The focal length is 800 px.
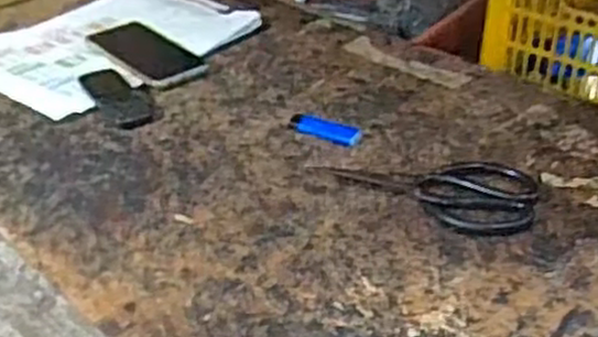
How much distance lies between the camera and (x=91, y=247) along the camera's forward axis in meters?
0.715

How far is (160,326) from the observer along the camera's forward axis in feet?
2.052

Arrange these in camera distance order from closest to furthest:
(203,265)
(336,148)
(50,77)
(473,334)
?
1. (473,334)
2. (203,265)
3. (336,148)
4. (50,77)

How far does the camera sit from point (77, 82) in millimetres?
946

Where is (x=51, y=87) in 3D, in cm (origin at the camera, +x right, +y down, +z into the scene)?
(-27.1, -8.7, 93.8)

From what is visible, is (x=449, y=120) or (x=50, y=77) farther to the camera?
(x=50, y=77)

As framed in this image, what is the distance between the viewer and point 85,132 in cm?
87.7

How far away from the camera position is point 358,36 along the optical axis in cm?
105.0

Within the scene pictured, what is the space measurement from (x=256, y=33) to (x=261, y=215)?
0.398 meters

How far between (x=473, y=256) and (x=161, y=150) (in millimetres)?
348

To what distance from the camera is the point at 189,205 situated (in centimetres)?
75.9

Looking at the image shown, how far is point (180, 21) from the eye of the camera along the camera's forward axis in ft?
3.533

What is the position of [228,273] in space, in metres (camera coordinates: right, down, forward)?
(-0.058, 0.088, 0.674)

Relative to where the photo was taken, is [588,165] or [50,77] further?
[50,77]

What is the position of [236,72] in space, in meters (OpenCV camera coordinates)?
(-0.071, -0.111, 0.974)

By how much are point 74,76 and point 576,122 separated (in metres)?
0.562

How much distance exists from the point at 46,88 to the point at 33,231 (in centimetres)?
24.5

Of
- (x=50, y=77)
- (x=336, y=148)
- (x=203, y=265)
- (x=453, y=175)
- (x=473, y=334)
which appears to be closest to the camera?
(x=473, y=334)

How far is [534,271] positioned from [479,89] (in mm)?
321

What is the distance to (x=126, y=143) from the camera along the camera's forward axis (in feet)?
2.812

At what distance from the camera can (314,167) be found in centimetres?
80.3

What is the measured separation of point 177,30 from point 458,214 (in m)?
0.498

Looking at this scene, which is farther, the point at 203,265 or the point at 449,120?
the point at 449,120
